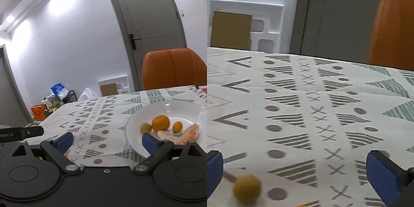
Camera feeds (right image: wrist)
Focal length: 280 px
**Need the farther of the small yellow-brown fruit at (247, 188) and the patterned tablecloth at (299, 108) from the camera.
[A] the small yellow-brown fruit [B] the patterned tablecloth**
B

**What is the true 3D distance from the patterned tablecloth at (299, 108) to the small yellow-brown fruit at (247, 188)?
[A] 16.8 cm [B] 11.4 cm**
A

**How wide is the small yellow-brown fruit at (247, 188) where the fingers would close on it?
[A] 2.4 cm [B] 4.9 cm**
A

